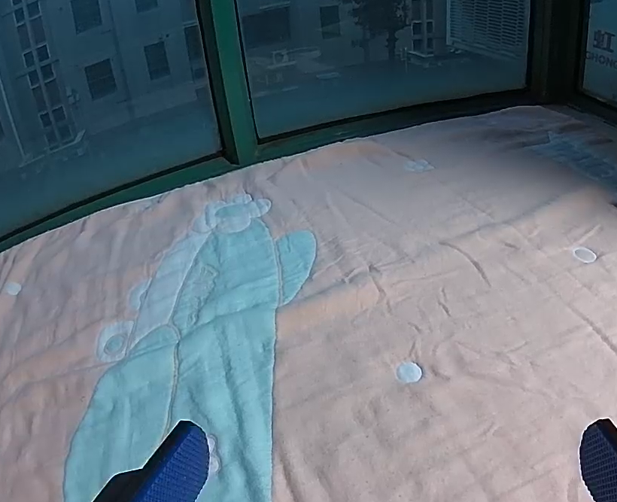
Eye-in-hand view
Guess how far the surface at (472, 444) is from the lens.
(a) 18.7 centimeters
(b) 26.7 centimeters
b
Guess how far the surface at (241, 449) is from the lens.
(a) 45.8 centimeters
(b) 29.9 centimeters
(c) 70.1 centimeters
b
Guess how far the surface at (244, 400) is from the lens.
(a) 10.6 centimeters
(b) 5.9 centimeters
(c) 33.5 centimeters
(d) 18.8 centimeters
c
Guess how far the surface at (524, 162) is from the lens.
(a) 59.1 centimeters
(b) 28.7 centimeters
a
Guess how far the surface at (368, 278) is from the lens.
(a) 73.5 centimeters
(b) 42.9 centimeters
b
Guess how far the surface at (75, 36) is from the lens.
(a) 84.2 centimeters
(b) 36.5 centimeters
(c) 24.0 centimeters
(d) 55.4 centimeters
d
